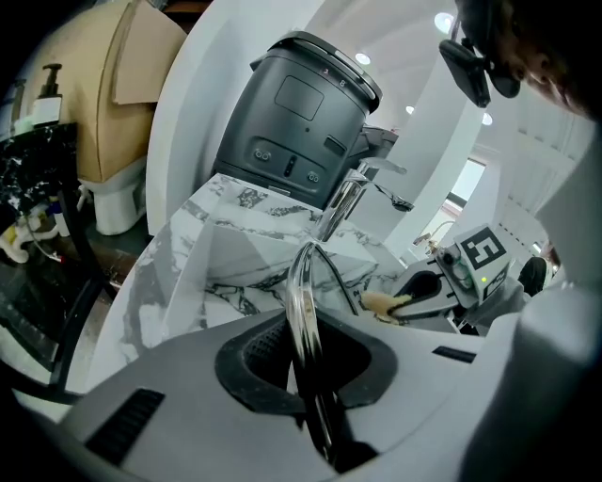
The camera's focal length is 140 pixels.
What's the camera's distance to the surface at (306, 111)? I need it in mm. Tell me briefly. Answer: Roughly 425mm.
Depth to the dark grey appliance @ (298, 113), please. I need it in mm. Tell me briefly. Answer: 425mm, roughly.
Need to know the nearer one: the surface at (356, 252) or the surface at (216, 222). Tell me briefly. Answer: The nearer one is the surface at (216, 222).
how far the surface at (204, 151) from the dark grey appliance @ (298, 113)
I need it in mm. Tell me briefly. Answer: 570mm
